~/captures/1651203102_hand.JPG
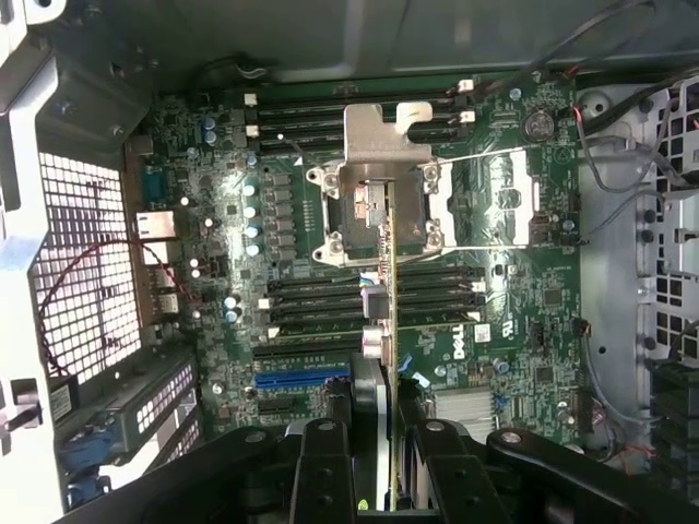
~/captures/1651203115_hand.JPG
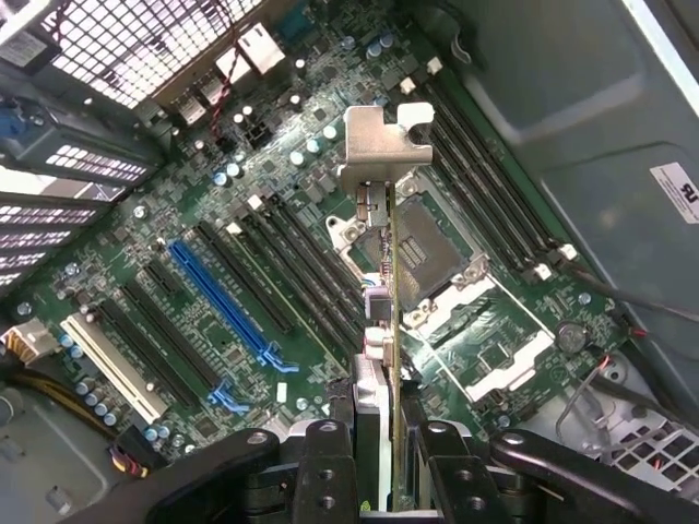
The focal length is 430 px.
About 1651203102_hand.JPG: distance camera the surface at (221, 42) 23.4 cm
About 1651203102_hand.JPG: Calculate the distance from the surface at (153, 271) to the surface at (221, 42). 15.2 cm
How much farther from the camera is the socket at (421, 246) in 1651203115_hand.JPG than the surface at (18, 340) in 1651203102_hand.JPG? 12.2 cm
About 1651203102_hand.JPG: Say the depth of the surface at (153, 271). 29.0 cm
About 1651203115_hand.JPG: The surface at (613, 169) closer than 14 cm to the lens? No
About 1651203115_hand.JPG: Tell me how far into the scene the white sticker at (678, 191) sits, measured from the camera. 17.8 cm
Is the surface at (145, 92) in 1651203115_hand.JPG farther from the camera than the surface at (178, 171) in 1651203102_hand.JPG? No
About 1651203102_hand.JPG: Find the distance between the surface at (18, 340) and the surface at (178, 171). 16.8 cm
